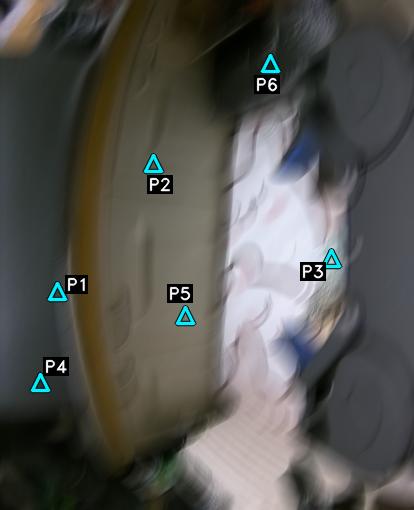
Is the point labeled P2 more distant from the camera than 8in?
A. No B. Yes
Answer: B. Yes
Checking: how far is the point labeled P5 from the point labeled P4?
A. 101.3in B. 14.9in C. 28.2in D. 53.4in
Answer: B. 14.9in
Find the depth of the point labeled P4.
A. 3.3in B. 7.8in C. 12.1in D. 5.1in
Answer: C. 12.1in
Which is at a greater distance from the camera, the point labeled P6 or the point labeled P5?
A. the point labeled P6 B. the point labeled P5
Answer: B. the point labeled P5
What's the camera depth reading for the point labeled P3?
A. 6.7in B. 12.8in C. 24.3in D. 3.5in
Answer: B. 12.8in
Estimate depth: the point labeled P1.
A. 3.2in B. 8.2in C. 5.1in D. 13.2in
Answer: D. 13.2in
